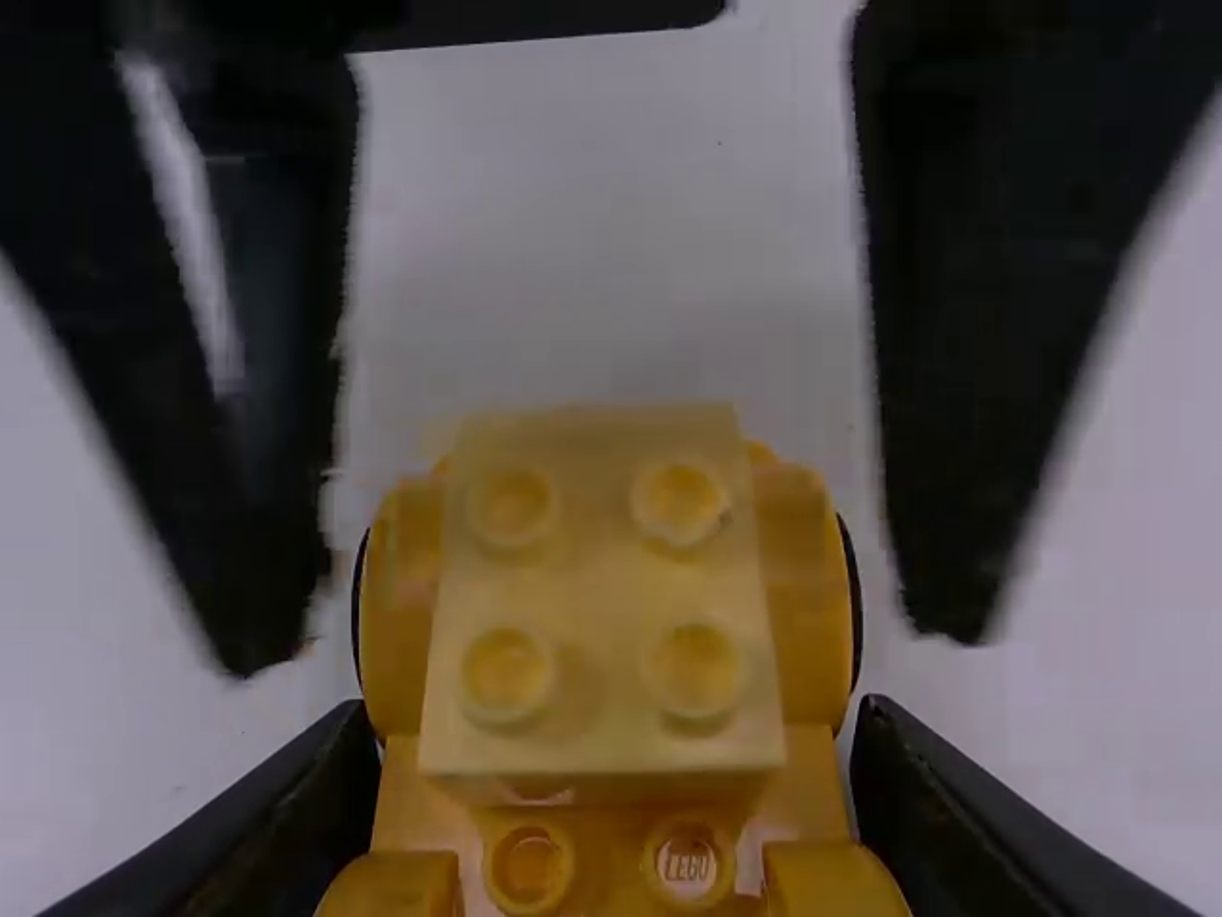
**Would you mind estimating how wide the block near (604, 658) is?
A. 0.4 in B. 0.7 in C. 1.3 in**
C.

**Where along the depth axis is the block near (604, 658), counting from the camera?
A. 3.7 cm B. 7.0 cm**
B.

